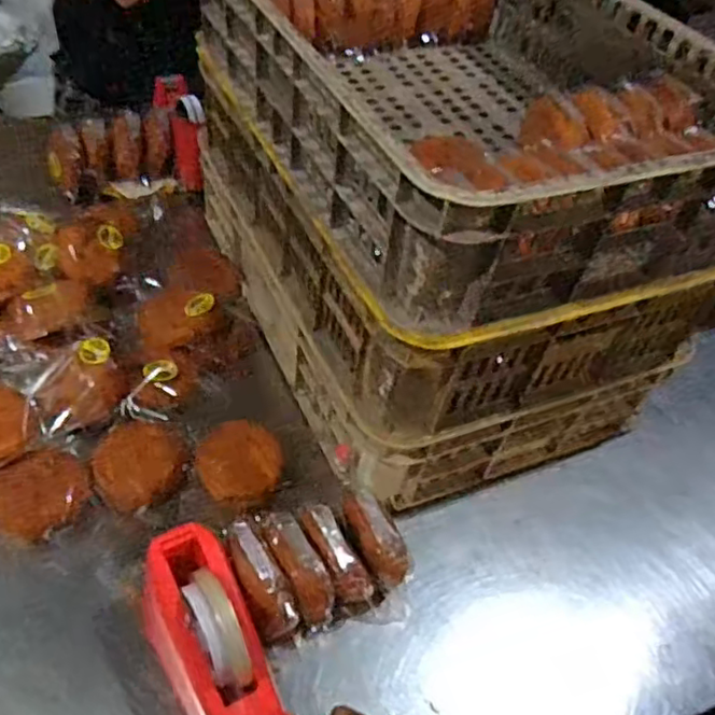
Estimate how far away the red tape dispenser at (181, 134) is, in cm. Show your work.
Endpoints: (165, 76), (200, 192)
True size ≈ 20.0 cm
Apparent size = sqrt((200 - 165)^2 + (192 - 76)^2) = 121 px
Focal length ≈ 690 px
Distance from the camera = focal length * true size / apparent size = 690 * 20.0 / 121 = 114.0 cm
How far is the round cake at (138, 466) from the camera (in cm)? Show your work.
Endpoints: (89, 464), (187, 464)
True size ≈ 10.4 cm
Apparent size = 187 - 89 = 98 px
Distance from the camera = focal length * true size / apparent size = 690 * 10.4 / 98 = 73.2 cm
